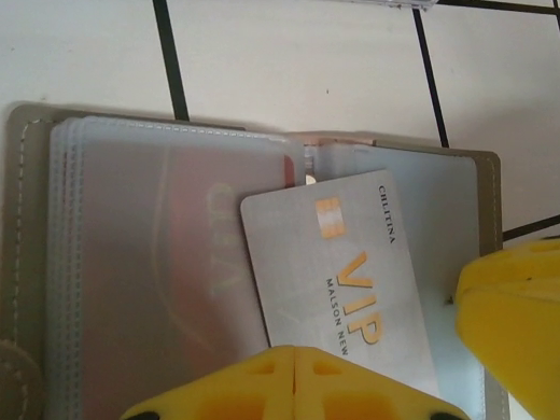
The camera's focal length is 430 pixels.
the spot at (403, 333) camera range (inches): 5.2
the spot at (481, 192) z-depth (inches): 6.1
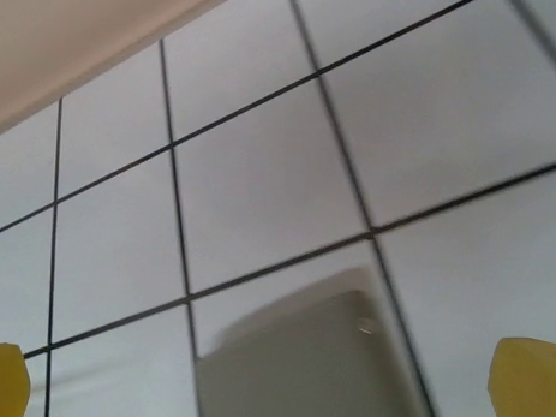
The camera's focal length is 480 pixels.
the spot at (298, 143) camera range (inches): 9.9
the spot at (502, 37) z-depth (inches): 8.8
